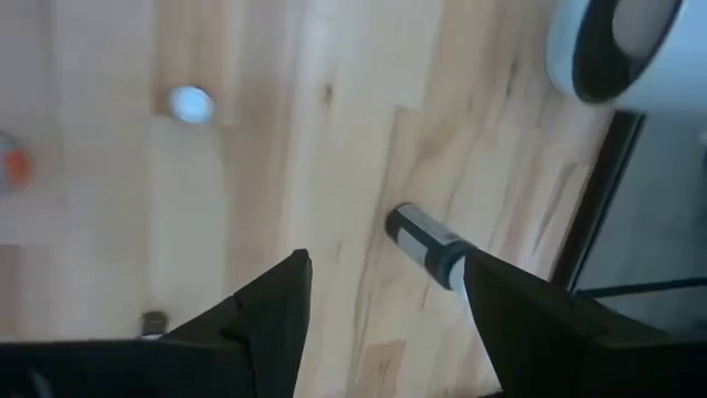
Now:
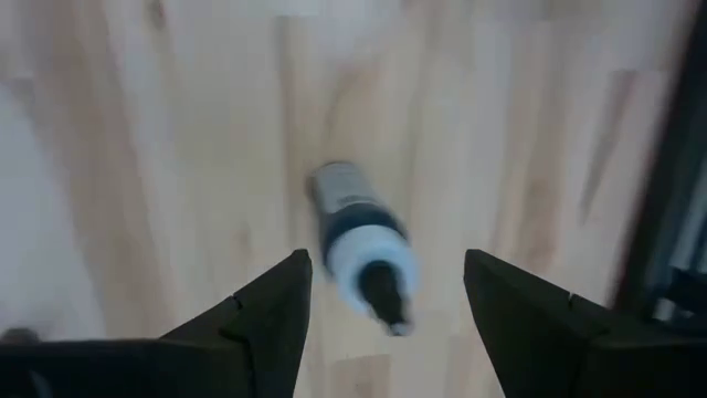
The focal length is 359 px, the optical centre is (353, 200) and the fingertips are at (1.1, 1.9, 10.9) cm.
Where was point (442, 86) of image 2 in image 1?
[476, 160]
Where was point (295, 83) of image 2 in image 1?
[396, 149]
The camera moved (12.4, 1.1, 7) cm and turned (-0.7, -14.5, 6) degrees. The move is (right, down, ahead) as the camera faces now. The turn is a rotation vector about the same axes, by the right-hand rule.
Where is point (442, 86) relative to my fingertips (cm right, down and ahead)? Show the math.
Same point in image 1: (476, 160)
Lens distortion: small
Without the rotation = (476, 160) rotated by (0.7, 14.5, -6) degrees = (584, 130)
Parallax in x = 584 - 442 = 142 px
Pixels from centre = 584 - 353 = 231 px
Depth = (focal length * move right - pixels from centre * move ahead) / parallax = (359 * 12.4 - 231 * 7) / 142 = (4451.6 - 1617) / 142 = 2834.6 / 142 = 20.0 cm
Right of the camera = (x - centre x) * depth / focal length = (442 - 353) * 20.0 / 359 = 5.0 cm
Down from the camera = (y - centre y) * depth / focal length = (86 - 200) * 20.0 / 359 = -6.4 cm
From the fingertips = (right, down, depth) - fingertips = (5.0, -6.4, 20.0) - (1.1, 1.9, 10.9) = (3.9, -8.3, 9.1) cm
Between the fingers? no
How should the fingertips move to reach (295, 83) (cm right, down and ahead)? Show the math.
Same point in image 1: (396, 149)
Lens distortion: small
Without the rotation = (396, 149) rotated by (0.7, 14.5, -6) degrees = (487, 132)
Parallax in x = 487 - 295 = 192 px
Pixels from centre = 487 - 353 = 134 px
Depth = (focal length * move right - pixels from centre * move ahead) / parallax = (359 * 12.4 - 134 * 7) / 192 = (4451.6 - 938) / 192 = 3513.6 / 192 = 18.3 cm
Right of the camera = (x - centre x) * depth / focal length = (295 - 353) * 18.3 / 359 = -3.0 cm
Down from the camera = (y - centre y) * depth / focal length = (83 - 200) * 18.3 / 359 = -6.0 cm
From the fingertips = (right, down, depth) - fingertips = (-3.0, -6.0, 18.3) - (1.1, 1.9, 10.9) = (-4.1, -7.9, 7.4) cm
Between the fingers? no
